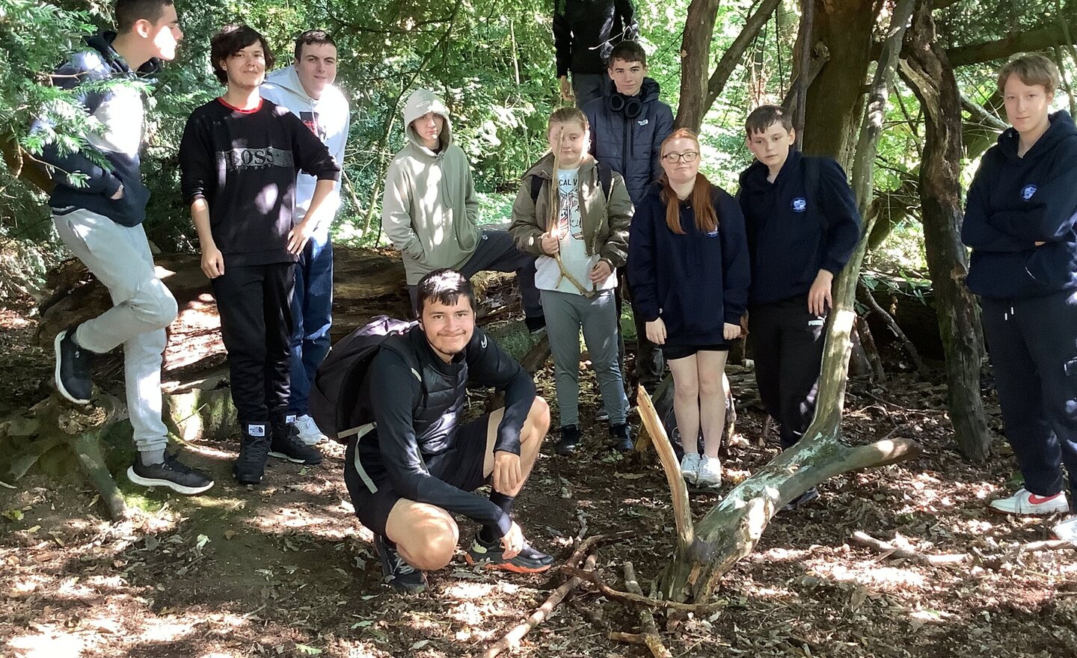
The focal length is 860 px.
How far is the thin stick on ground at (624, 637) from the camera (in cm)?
316.0
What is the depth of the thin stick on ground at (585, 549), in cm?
375.8
